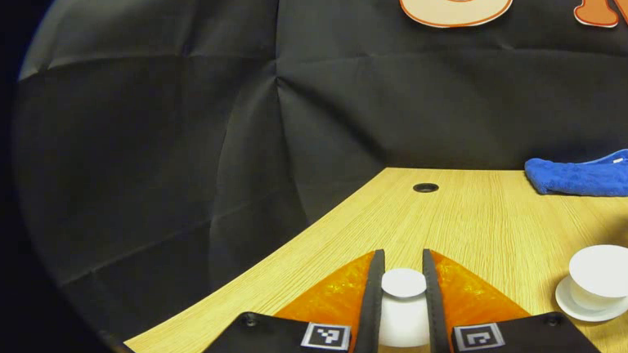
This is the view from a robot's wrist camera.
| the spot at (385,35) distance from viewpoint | 51.3 cm. |
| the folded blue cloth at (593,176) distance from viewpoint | 29.4 cm. |
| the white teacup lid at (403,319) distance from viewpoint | 9.1 cm. |
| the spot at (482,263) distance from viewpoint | 24.7 cm. |
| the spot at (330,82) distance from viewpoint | 61.7 cm. |
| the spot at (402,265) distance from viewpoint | 28.2 cm. |
